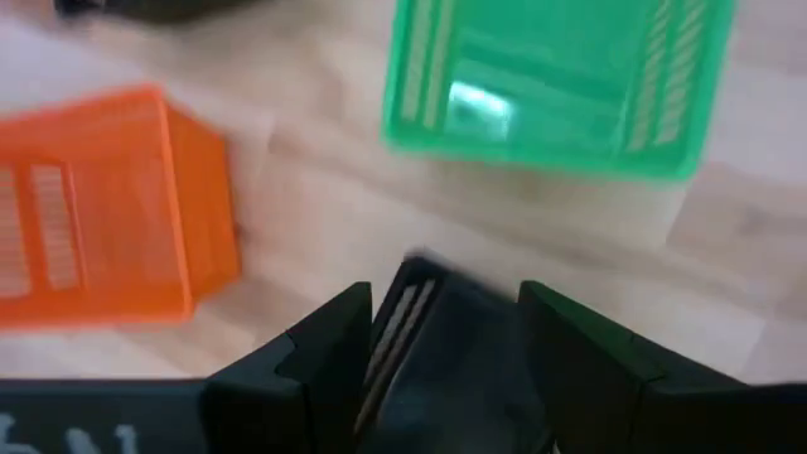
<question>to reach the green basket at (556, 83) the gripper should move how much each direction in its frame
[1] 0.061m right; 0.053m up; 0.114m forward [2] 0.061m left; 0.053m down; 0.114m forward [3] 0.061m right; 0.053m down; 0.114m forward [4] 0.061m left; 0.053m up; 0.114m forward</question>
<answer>1</answer>
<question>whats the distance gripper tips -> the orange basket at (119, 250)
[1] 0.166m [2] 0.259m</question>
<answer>2</answer>
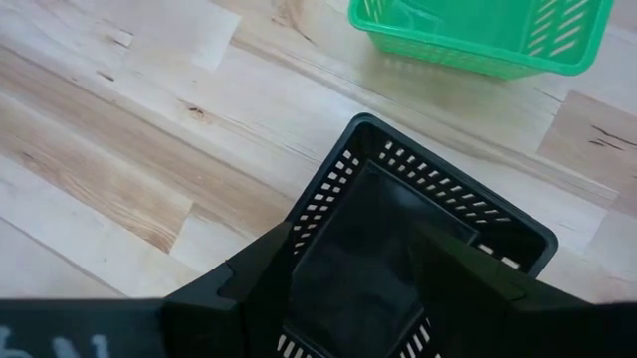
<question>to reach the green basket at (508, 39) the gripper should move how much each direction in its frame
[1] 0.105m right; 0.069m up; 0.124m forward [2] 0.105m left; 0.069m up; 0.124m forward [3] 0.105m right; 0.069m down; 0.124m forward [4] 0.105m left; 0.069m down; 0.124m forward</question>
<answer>1</answer>
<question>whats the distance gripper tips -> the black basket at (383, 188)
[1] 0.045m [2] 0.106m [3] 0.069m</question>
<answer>2</answer>
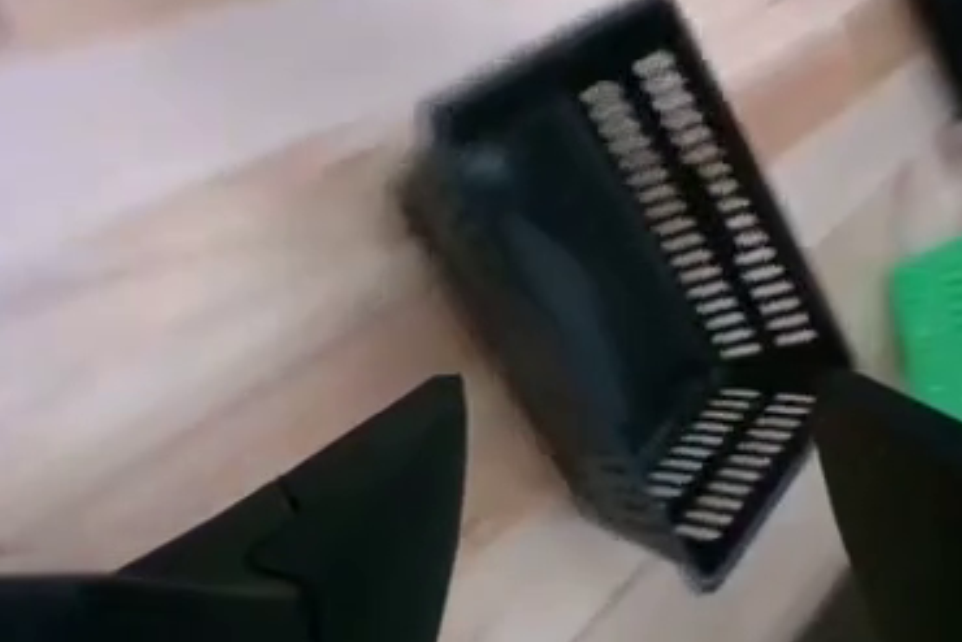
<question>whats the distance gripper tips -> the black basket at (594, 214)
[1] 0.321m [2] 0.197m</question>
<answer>2</answer>
